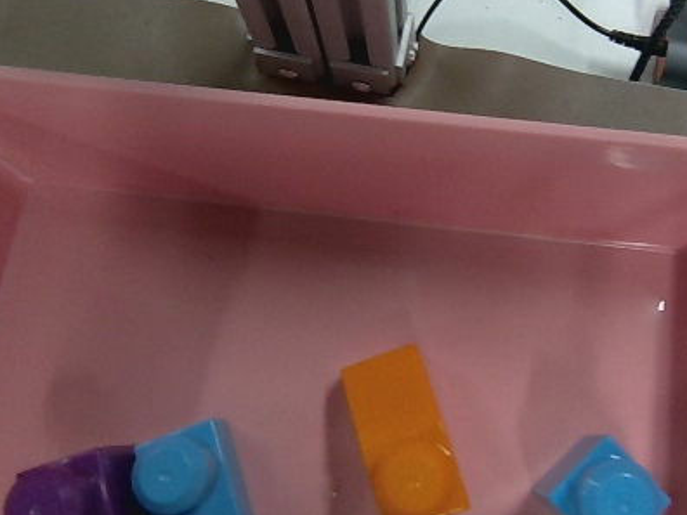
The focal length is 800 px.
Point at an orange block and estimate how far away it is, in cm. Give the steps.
Position in the image: (389, 394)
Edge pixels: (361, 453), (445, 425)
Size in pixels = sqrt((445 - 361)^2 + (453 - 425)^2) = 89 px
Real size: about 3.2 cm
Depth = focal length * real size / size in pixels = 800 * 3.2 / 89 = 28.8 cm
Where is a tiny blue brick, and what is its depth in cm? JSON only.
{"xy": [601, 493], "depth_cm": 26.0}
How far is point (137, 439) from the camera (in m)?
0.322
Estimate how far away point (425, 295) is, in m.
0.337
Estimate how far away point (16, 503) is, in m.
0.266
